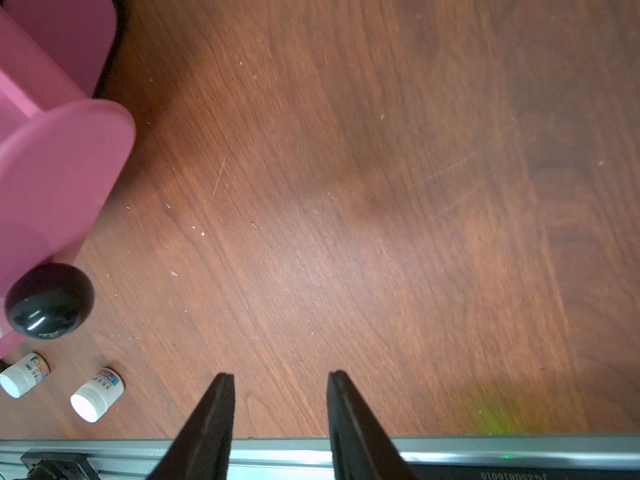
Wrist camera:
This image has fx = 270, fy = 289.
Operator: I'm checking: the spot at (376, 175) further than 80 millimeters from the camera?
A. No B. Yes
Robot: B
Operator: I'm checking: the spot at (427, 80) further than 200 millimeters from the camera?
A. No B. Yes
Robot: A
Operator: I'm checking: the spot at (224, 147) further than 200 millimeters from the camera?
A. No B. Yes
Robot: A
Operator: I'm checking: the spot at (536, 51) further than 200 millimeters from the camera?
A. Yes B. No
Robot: B
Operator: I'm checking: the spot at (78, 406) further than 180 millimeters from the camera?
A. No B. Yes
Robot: B
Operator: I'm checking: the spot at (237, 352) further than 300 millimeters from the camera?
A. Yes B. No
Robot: B
